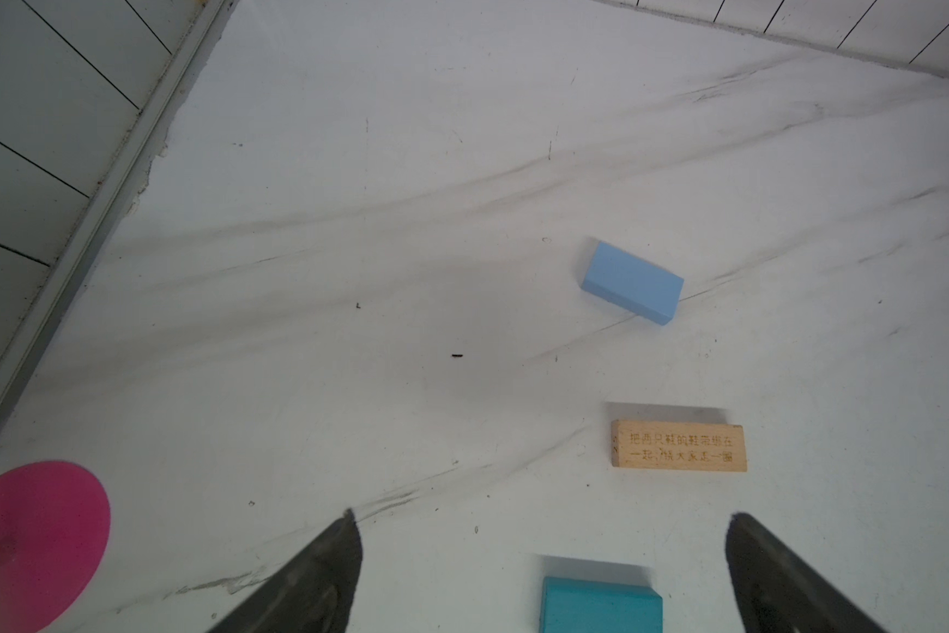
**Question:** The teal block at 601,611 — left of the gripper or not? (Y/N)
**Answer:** N

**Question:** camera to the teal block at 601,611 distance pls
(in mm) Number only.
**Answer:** 182

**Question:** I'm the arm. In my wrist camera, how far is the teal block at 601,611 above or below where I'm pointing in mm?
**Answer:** down 115

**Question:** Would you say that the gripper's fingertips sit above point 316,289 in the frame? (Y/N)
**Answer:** N

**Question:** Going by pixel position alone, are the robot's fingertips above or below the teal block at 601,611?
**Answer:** above

